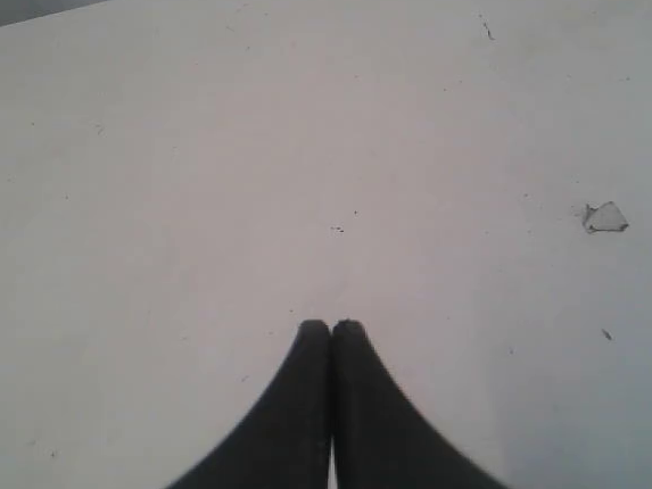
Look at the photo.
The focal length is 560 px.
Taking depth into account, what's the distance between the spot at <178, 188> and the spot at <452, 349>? About 8.7 inches
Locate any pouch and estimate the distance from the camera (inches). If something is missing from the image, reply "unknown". unknown
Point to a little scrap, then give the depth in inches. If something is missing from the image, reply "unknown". <607, 218>, 11.1 inches
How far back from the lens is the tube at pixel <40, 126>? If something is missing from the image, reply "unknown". unknown
